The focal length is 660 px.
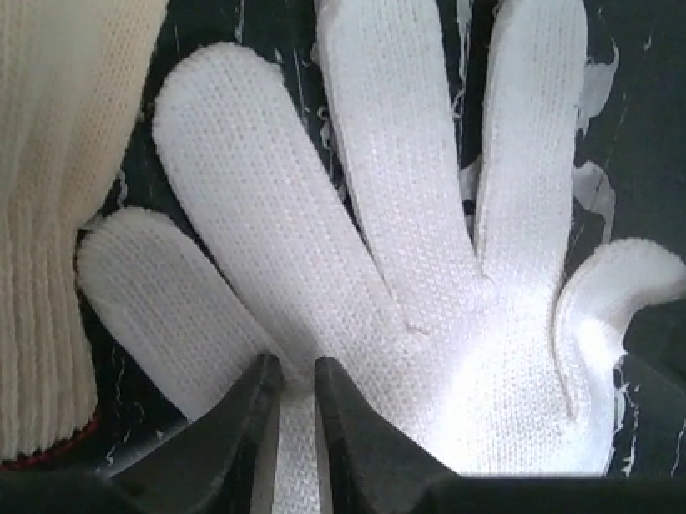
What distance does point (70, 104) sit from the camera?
4.29 inches

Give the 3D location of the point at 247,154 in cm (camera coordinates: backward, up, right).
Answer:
(-13.0, 2.0, -1.9)

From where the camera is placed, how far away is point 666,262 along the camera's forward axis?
172 mm

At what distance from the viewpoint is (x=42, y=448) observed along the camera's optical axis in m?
0.116

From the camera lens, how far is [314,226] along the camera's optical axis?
0.457 feet

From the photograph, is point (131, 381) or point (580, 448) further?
point (580, 448)

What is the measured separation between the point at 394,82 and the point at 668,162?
0.343 feet

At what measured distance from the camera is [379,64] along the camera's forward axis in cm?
14.0

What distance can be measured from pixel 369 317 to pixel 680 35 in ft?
0.402

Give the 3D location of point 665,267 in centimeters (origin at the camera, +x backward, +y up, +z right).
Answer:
(-17.2, -0.3, 8.2)

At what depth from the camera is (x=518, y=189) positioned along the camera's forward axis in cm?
16.5

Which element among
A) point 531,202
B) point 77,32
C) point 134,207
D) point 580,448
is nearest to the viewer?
point 77,32

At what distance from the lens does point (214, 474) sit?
7.8cm

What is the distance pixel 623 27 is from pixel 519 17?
4.5 centimetres

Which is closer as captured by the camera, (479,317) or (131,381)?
(131,381)

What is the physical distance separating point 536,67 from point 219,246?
0.085 metres

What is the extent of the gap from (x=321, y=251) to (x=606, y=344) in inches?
3.65

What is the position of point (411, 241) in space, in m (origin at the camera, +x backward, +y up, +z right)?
(-0.153, 0.003, 0.016)

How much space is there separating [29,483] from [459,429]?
15.2cm

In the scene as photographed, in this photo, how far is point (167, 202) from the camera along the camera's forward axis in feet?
0.429

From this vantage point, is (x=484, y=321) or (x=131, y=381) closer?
(x=131, y=381)

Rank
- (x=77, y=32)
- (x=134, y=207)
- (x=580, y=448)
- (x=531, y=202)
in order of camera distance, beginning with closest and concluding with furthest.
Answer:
(x=77, y=32) < (x=134, y=207) < (x=531, y=202) < (x=580, y=448)

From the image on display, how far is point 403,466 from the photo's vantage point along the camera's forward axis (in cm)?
8.3
